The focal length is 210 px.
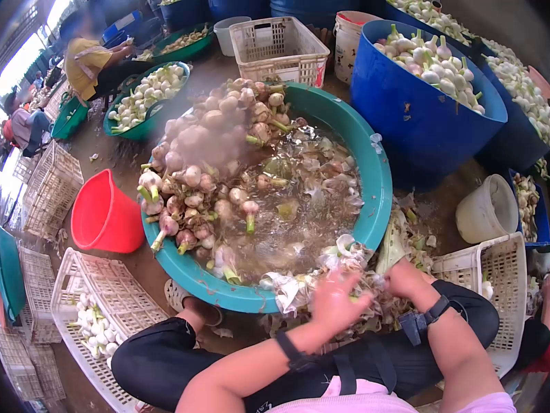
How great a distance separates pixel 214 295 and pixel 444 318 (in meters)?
0.49

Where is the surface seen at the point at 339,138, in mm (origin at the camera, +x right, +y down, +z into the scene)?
(227, -241, 695)

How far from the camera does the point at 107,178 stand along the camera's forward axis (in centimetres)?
55.3

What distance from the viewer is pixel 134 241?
64.8 centimetres

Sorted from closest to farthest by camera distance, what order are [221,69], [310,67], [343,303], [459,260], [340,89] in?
[343,303] → [459,260] → [310,67] → [340,89] → [221,69]

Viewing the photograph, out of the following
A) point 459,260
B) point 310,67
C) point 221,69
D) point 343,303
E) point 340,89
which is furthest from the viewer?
point 221,69

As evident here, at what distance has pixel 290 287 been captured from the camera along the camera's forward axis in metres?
0.44

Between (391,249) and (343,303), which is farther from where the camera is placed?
(391,249)

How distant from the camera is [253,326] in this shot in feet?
2.01

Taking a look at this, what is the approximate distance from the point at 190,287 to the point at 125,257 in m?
0.49

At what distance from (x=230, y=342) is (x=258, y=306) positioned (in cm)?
31.7

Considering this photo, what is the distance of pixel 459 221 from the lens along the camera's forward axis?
0.65m

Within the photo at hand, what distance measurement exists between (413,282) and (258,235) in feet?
1.37

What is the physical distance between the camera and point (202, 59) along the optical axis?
116.3 cm

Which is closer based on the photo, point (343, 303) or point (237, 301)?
point (343, 303)

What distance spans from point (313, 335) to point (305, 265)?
27.6cm

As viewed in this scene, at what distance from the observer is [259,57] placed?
1.05 m

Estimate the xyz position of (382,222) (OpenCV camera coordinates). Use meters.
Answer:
(0.281, 0.040, 0.499)

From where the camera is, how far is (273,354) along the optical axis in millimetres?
257

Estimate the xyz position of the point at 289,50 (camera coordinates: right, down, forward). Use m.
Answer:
(0.083, -0.958, 1.040)

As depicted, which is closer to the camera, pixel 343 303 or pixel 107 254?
pixel 343 303

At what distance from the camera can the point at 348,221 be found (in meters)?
0.61

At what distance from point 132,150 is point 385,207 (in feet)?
3.91
